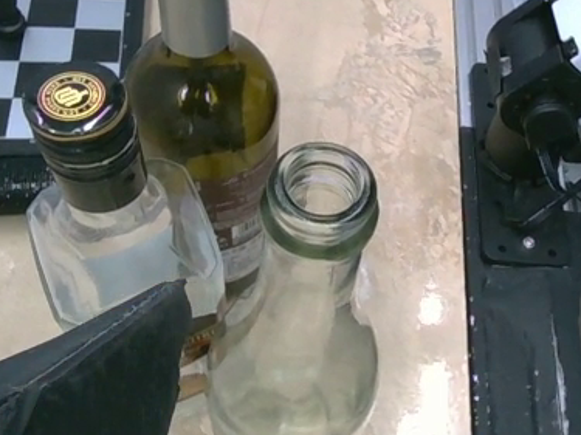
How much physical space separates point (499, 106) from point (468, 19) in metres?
0.23

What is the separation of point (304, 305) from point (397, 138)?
36.8cm

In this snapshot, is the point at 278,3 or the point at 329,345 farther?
the point at 278,3

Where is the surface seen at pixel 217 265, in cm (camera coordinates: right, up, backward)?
(-2.9, -2.0, -29.0)

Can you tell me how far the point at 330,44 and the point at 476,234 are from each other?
224mm

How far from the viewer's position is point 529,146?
0.45 metres

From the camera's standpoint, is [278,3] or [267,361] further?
[278,3]

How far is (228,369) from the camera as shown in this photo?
0.915ft

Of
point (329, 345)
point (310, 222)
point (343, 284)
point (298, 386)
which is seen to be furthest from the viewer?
point (298, 386)

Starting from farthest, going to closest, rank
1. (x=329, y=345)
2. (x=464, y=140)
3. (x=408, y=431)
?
1. (x=464, y=140)
2. (x=408, y=431)
3. (x=329, y=345)

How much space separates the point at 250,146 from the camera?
32.8 cm

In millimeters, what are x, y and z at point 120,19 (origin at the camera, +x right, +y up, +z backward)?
(-136, 163, -574)

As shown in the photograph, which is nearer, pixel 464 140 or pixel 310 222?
pixel 310 222

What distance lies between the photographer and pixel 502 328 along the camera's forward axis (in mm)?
467

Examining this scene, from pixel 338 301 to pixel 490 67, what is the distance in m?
0.30

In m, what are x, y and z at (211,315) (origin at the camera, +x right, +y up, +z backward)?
(-0.033, -0.043, -0.309)

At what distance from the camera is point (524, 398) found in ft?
1.45

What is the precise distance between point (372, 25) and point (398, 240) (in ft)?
0.74

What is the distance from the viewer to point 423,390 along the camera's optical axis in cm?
44.9

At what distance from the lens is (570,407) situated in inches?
17.14

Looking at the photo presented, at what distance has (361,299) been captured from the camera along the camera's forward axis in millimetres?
481

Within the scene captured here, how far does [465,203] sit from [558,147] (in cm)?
9.5

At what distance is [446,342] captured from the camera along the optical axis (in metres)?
0.47
